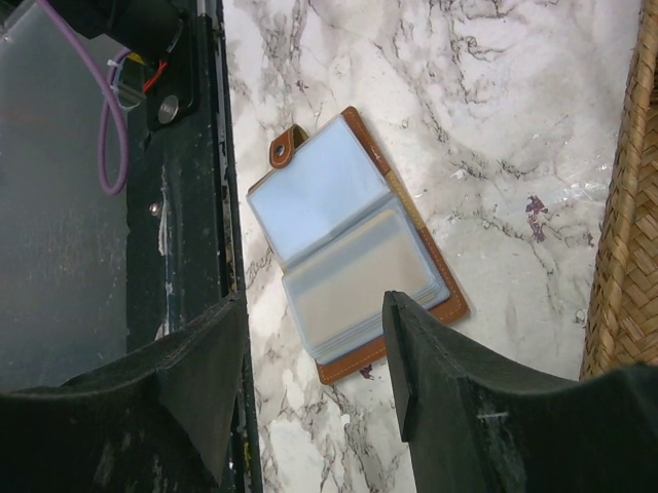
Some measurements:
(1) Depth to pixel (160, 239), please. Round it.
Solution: 37 centimeters
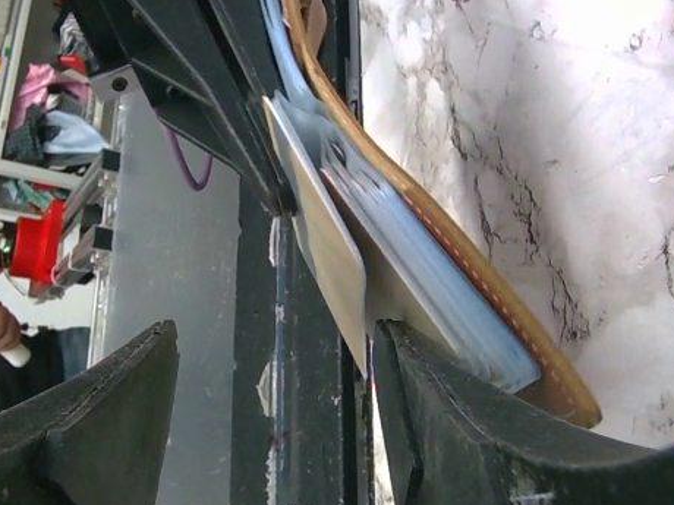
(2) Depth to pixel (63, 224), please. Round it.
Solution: 97 centimeters
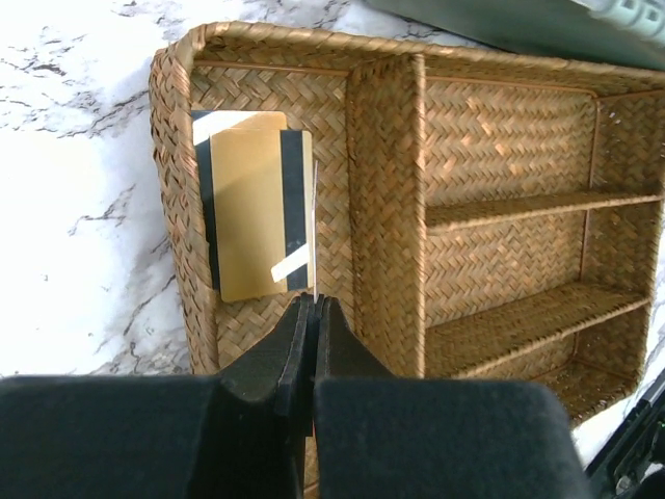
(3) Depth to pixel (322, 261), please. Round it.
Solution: 23 centimeters
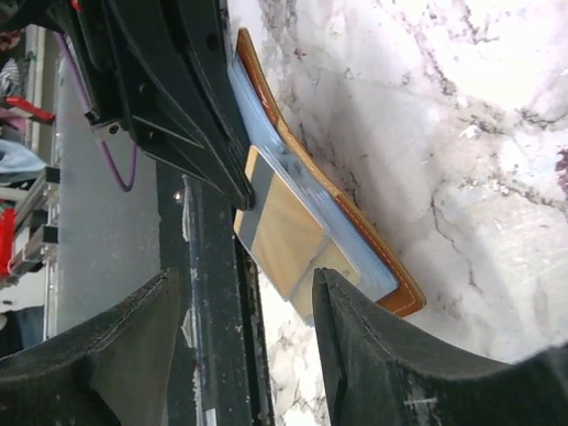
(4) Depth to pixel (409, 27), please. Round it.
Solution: 25 centimeters
